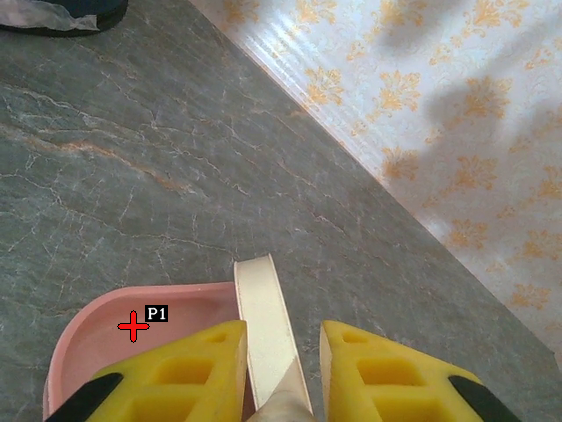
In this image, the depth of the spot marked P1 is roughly 18.2cm.
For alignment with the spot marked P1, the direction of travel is left.
